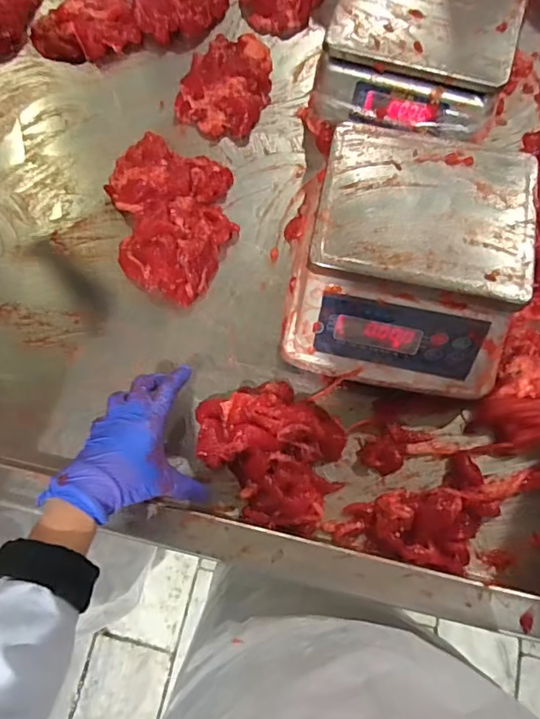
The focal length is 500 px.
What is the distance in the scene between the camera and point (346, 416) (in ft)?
1.892

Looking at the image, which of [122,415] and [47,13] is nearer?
[122,415]

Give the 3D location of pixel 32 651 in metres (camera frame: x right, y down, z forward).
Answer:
(-0.157, 0.193, 0.334)

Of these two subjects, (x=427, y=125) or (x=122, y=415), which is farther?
(x=427, y=125)

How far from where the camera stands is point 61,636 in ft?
1.165

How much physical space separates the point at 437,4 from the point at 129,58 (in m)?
0.436

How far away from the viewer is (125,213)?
2.139 ft

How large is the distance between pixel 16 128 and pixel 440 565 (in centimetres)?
77.8

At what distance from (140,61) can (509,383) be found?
2.242ft

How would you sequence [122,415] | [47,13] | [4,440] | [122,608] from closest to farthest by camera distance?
[122,415], [4,440], [47,13], [122,608]

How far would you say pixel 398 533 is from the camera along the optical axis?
1.675ft

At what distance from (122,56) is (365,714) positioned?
33.27 inches

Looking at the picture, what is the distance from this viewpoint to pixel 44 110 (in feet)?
2.376

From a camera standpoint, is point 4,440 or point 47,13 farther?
point 47,13

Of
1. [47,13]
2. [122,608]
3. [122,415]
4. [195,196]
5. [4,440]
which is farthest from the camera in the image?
[122,608]

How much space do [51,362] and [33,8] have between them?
0.576 metres

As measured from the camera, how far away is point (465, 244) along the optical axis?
475 mm

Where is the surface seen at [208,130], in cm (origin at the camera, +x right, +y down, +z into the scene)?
(-8.5, -31.7, 69.8)

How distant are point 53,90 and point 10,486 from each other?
573 millimetres

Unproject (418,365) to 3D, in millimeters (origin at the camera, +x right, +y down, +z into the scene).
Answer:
(158, 6, 535)

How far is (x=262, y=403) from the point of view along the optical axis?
541 millimetres

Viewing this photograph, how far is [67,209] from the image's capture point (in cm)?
66.8

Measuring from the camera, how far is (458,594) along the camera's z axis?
0.473 meters
